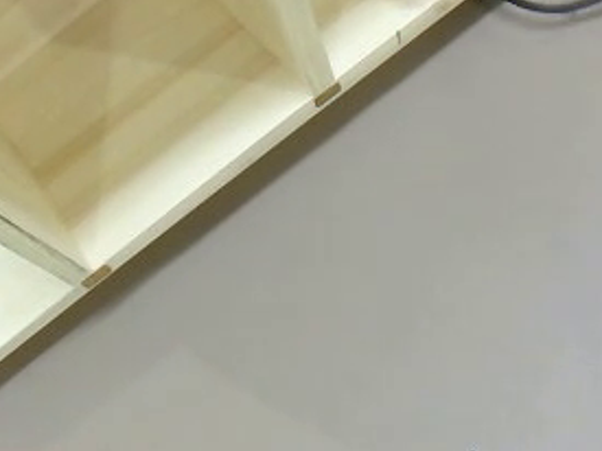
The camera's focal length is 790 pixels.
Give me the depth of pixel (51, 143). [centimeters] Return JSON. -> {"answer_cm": 53.3}
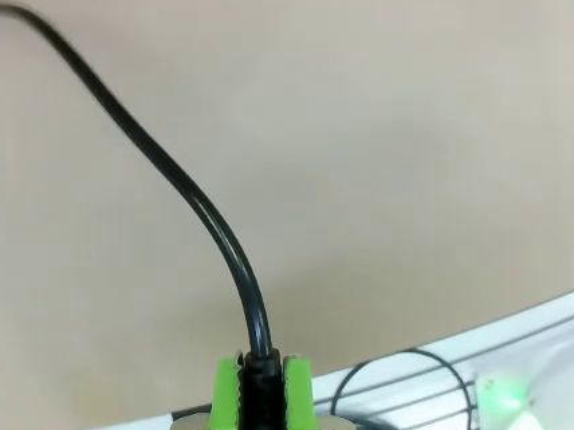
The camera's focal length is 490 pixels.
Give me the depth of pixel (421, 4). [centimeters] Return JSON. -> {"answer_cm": 27.3}
